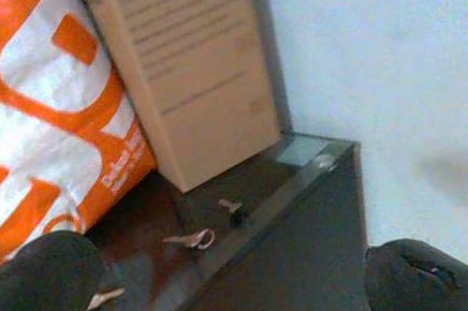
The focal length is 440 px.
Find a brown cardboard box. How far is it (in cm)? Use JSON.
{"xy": [177, 26], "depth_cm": 50.1}
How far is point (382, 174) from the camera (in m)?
0.612
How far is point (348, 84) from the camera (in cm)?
56.6
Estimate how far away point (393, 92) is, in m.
0.530
